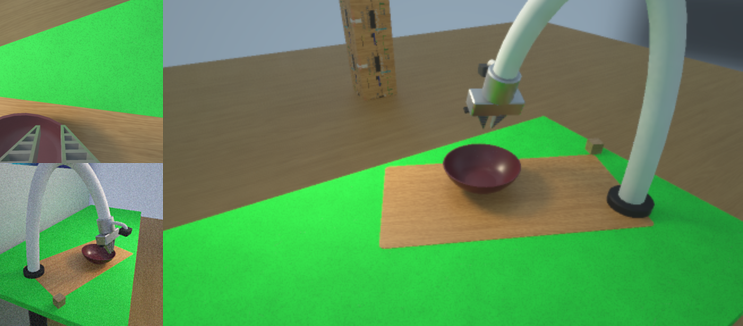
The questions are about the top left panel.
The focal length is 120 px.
Guess how far the bowl located at [8, 136] is from the lens.
The bowl located at [8, 136] sits about 18.5 cm away.

Depth of the spot at [68, 11] from the viewer?
Depth: 95.0 cm.

Give me the range from the camera to the spot at [132, 57].
It's 21.1 cm away.

Tell me the distance from the viewpoint to the spot at [62, 22].
Roughly 95.0 cm from the viewpoint.

Does the spot at [124, 14] sit beyond the 10 cm mark from the camera? Answer yes or no.
yes

What's the spatial distance between the spot at [142, 59] and the bowl located at [8, 136]?
Roughly 24.5 cm in a straight line.

Depth of the spot at [147, 136] from the viewer?
Maybe 22.2 cm.

Can you tell how far the spot at [122, 148] is from the camera?
21.9 cm from the camera.

